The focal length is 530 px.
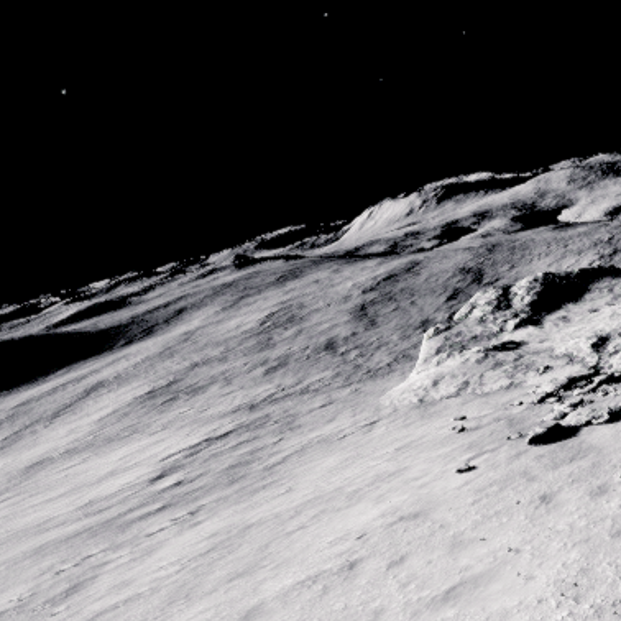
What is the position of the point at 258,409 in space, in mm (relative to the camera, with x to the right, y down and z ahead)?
(-4004, 8067, 42879)

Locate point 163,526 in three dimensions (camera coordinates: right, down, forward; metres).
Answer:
(-5.25, 7.86, 19.58)

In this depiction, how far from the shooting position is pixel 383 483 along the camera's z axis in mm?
15933

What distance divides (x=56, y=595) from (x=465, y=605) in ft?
43.0

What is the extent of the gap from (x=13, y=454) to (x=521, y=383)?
2229 inches

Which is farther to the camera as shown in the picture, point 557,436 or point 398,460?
point 398,460

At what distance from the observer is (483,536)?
979 centimetres

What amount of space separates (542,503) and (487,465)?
386cm

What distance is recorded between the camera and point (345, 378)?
154 ft

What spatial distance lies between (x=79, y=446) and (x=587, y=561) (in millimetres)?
51615

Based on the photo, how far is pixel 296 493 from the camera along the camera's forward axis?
59.7ft

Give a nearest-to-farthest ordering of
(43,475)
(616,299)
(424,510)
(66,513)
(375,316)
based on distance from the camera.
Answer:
1. (424,510)
2. (66,513)
3. (616,299)
4. (43,475)
5. (375,316)

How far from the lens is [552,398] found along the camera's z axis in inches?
777

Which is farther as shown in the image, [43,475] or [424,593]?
[43,475]

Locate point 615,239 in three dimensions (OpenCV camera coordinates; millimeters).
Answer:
(44664, -10322, 73726)

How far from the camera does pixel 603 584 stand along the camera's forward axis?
6.94m

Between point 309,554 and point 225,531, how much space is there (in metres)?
5.19

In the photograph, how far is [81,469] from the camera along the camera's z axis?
131 feet

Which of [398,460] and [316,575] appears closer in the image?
[316,575]

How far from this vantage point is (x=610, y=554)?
759 cm

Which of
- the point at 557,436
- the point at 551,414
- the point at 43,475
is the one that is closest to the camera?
the point at 557,436

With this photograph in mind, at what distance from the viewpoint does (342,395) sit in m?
40.2

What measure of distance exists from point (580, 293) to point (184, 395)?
4210cm
